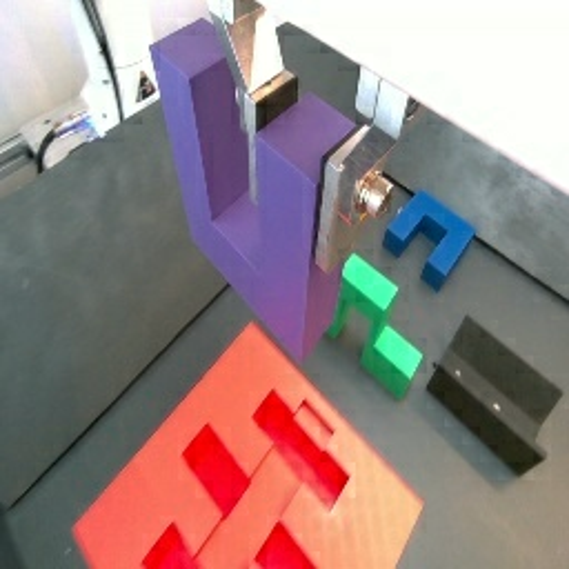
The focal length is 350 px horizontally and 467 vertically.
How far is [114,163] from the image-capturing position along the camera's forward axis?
0.416m

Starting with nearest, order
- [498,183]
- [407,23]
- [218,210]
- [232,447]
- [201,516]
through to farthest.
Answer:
[407,23], [218,210], [201,516], [232,447], [498,183]

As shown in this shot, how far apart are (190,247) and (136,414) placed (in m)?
0.172

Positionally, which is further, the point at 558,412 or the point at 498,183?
the point at 498,183

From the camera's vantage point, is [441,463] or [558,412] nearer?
[441,463]

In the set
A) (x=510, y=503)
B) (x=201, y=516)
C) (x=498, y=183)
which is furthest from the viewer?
(x=498, y=183)

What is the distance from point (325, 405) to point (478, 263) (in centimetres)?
33.5

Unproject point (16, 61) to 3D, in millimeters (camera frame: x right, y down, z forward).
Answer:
(-528, -343, 699)

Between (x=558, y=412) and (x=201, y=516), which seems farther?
(x=558, y=412)

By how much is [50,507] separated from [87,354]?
12.6cm

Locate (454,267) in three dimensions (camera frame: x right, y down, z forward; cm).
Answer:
(26.8, -2.2, 52.4)

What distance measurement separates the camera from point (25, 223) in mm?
369

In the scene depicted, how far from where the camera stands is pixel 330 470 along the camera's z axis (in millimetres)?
371

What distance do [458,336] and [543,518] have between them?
0.167 meters

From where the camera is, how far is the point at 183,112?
0.171 m

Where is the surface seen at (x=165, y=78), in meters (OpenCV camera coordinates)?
(-0.055, -0.076, 0.168)

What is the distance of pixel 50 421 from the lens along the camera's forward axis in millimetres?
384

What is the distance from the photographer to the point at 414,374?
447mm

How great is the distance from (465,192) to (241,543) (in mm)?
509

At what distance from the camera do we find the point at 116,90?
51.0 cm

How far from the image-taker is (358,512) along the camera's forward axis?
0.322 metres

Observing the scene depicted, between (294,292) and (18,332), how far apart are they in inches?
13.68

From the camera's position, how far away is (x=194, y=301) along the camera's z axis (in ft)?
1.565
